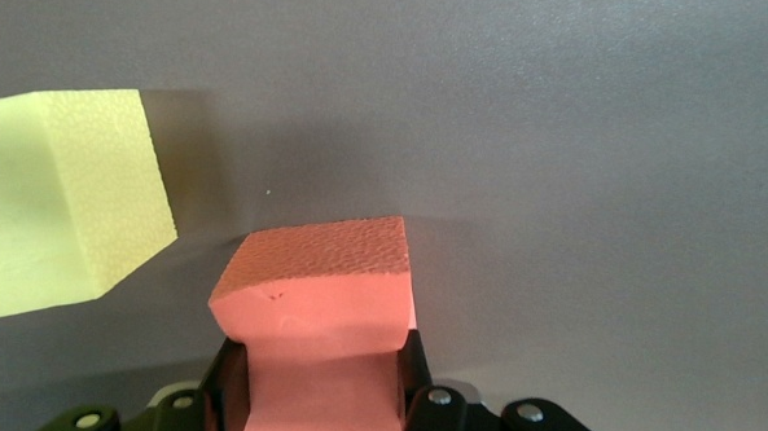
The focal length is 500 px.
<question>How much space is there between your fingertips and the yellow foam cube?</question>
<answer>9.1 centimeters</answer>
